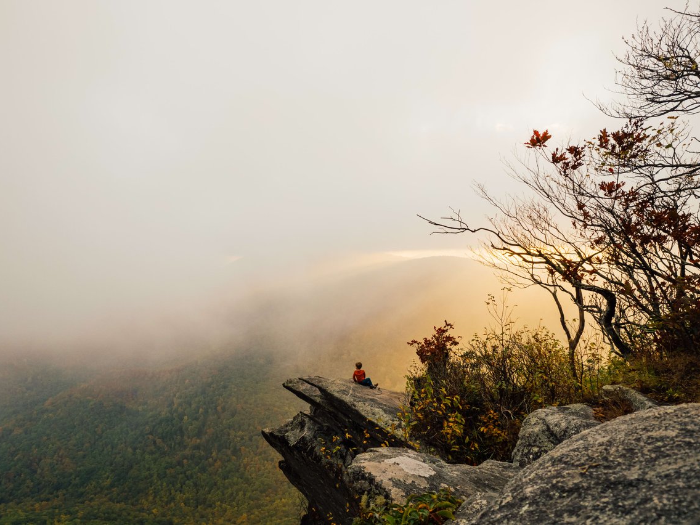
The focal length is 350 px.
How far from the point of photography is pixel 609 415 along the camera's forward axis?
712cm

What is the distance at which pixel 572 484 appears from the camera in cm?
298

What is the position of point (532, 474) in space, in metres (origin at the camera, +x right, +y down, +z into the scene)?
(1.83, 2.12, 3.49)

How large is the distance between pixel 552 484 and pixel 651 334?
21.4ft

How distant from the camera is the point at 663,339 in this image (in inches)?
277

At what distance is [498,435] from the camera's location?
1026cm

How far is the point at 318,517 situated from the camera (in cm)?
1837

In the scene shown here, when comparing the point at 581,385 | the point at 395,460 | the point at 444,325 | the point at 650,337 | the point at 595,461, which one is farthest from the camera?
the point at 444,325

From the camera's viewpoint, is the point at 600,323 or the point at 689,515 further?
the point at 600,323

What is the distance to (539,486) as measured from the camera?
319 centimetres

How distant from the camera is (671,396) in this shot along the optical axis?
638 centimetres

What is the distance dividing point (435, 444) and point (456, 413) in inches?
62.6

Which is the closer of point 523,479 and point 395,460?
point 523,479

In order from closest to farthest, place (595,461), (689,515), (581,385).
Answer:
(689,515), (595,461), (581,385)

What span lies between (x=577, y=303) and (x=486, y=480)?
6151 mm

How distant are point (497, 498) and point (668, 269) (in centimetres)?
681

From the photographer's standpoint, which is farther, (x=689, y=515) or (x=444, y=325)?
(x=444, y=325)

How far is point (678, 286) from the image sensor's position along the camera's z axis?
6251 mm

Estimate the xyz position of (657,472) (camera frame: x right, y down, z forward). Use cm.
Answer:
(241, 164, 271)

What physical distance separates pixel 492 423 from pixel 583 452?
7904 millimetres

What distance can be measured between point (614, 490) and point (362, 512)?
3.67 meters

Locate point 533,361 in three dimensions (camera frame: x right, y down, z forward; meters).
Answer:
(5.60, 3.02, 10.62)

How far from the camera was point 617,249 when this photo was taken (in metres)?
7.98
